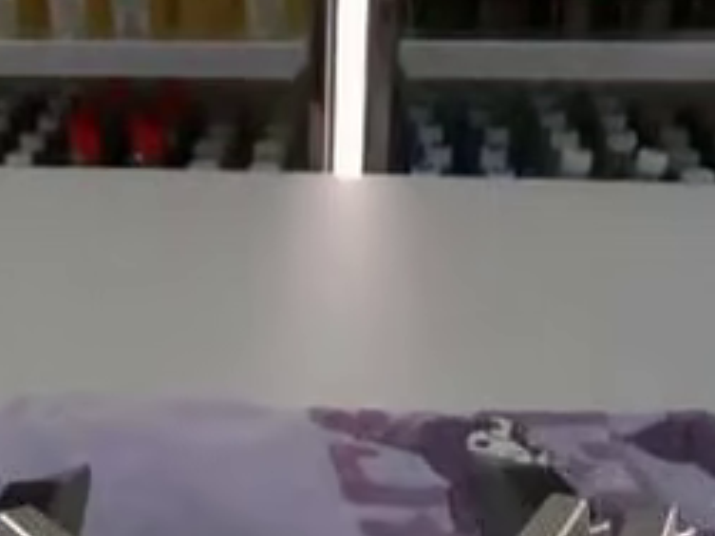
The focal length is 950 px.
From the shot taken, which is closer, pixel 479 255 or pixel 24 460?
pixel 24 460

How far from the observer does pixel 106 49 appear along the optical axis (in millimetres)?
986

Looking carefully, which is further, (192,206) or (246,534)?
(192,206)

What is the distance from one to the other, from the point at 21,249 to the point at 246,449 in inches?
8.55

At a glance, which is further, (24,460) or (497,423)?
(497,423)

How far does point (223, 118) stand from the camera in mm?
1215

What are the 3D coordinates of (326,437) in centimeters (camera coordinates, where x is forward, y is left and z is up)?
(27.5, 1.0, -4.9)

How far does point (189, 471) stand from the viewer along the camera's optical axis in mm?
252

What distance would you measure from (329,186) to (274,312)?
0.125m

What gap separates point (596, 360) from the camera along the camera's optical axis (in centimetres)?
37.0

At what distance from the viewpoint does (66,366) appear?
35.1 centimetres

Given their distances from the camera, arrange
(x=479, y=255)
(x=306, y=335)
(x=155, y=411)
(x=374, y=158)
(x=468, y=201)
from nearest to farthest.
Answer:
1. (x=155, y=411)
2. (x=306, y=335)
3. (x=479, y=255)
4. (x=468, y=201)
5. (x=374, y=158)

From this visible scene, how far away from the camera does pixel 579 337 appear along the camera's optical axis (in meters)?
0.383

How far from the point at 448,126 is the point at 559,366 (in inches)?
34.75

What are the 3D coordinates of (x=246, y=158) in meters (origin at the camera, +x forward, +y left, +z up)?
(1.142, 0.138, 0.133)

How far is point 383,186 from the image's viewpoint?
0.501 m

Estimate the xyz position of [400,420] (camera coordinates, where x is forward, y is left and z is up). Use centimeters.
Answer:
(29.2, -1.2, -4.7)

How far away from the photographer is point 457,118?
1237mm

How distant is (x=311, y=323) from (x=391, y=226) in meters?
0.095

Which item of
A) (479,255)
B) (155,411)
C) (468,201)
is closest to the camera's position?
(155,411)

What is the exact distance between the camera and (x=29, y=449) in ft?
0.824

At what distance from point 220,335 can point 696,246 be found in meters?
0.228

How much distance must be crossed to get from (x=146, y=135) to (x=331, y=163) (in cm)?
25.6
